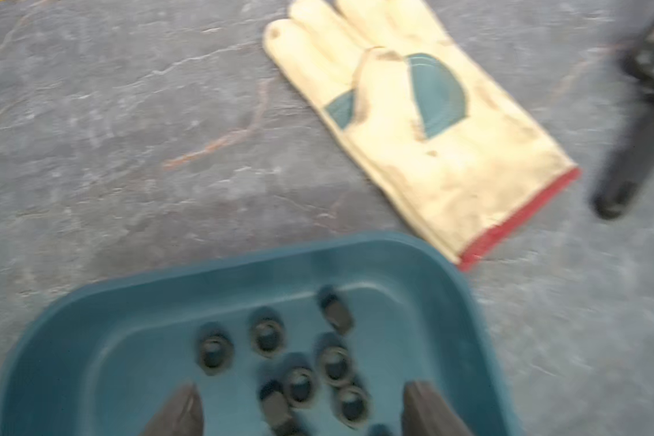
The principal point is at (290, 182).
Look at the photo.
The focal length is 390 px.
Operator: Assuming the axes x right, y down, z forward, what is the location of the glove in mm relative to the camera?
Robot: (126, -14, 293)
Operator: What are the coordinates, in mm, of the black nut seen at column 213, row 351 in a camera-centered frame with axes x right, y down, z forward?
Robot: (-53, 103, 250)
